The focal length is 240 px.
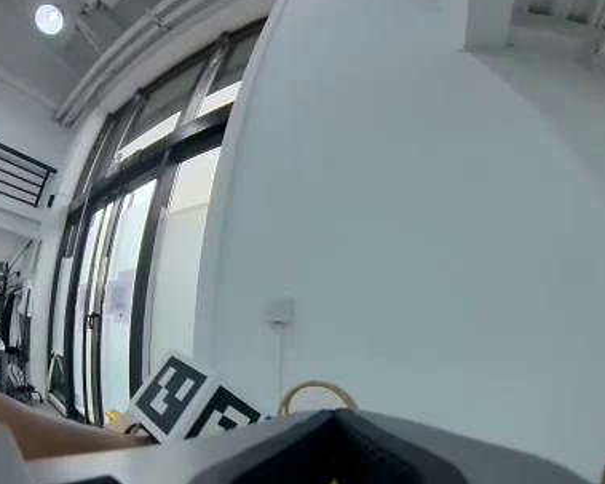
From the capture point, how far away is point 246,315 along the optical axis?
816mm

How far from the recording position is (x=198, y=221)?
1.583m

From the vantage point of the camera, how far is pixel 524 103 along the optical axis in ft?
2.190

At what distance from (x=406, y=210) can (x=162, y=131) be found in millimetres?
2653

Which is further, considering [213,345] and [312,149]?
[312,149]

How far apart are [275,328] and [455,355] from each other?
556 mm

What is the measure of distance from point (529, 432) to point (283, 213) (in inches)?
41.20

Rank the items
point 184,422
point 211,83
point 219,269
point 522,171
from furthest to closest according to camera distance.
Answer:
point 211,83 > point 219,269 > point 522,171 > point 184,422

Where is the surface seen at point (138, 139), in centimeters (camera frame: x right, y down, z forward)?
(-195.0, -125.7, 261.5)

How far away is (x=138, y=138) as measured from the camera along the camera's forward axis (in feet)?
8.695

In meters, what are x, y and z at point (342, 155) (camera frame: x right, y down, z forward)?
(0.141, -0.321, 0.877)

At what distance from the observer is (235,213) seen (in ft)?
3.254

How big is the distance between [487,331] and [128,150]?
3.615m

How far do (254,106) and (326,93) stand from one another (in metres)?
0.386

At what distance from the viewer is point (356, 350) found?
62.5 centimetres

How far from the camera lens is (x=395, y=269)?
0.663 m

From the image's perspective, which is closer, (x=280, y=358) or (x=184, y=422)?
(x=184, y=422)

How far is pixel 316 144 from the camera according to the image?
94.6 cm

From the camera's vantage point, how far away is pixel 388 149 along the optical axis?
2.666ft

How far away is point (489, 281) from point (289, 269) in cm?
61.8

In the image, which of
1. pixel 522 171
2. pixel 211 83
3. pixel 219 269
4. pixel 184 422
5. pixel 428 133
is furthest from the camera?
pixel 211 83

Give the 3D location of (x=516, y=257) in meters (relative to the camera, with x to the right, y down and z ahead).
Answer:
(0.600, 0.021, 0.526)
